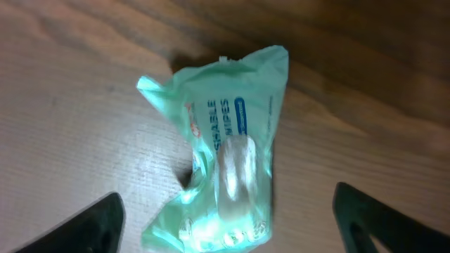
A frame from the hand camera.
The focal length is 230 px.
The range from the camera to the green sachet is 4 in.
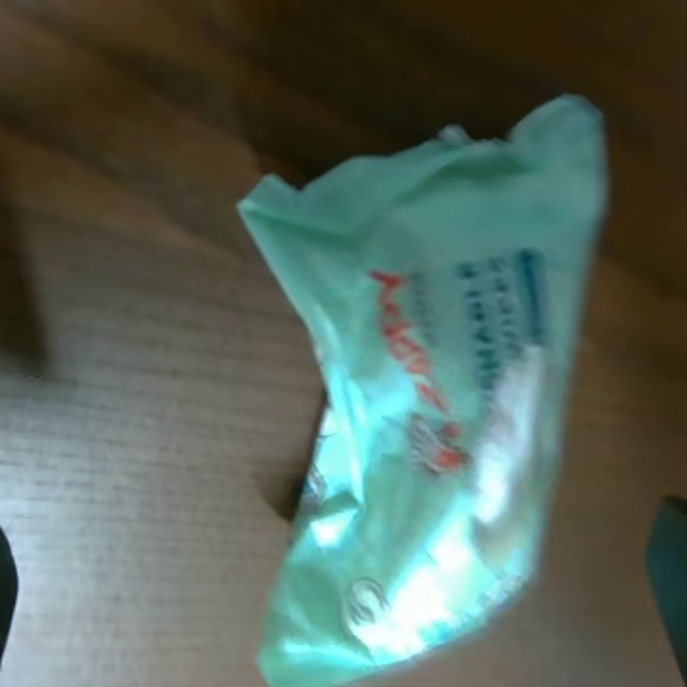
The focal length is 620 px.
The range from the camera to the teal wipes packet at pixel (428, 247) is 4 in.
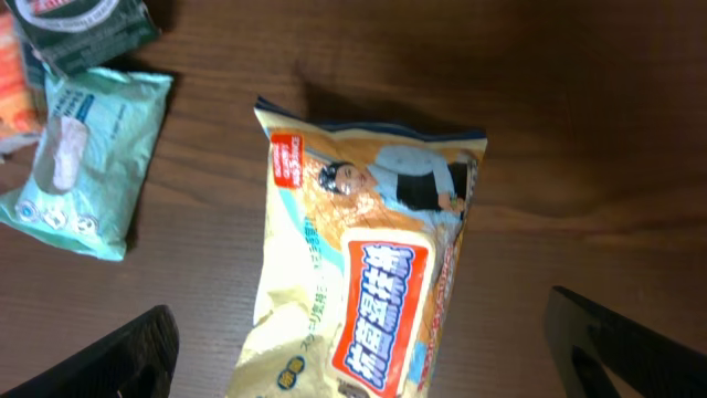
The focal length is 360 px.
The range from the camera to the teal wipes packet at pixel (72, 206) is 8 in.
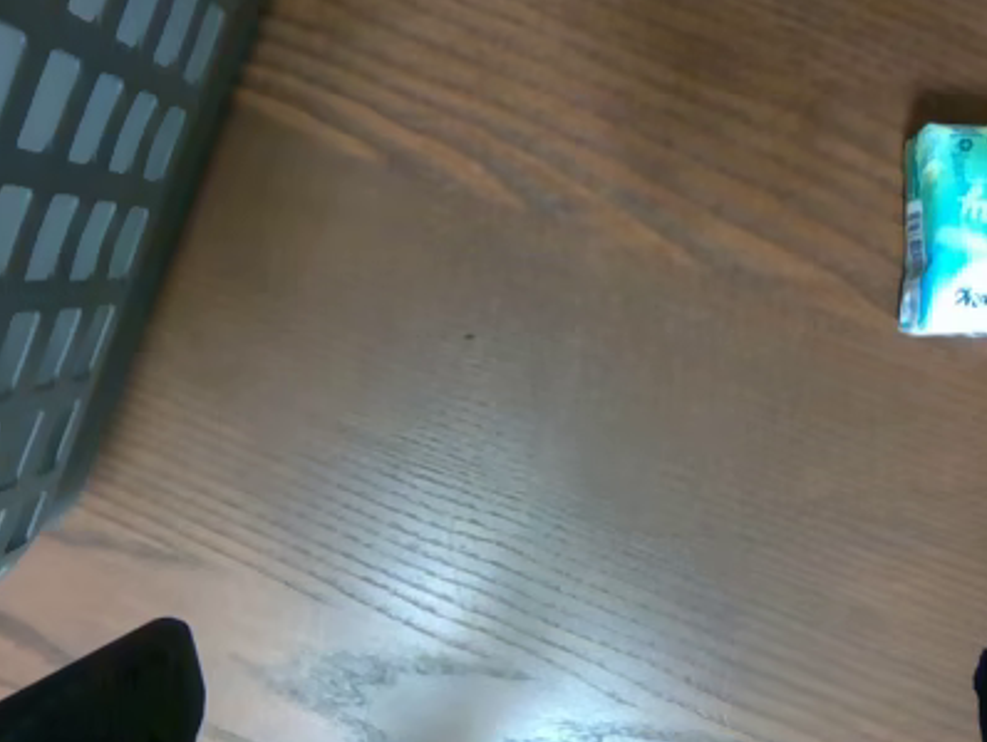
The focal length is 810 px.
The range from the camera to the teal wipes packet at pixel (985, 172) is 11 in.
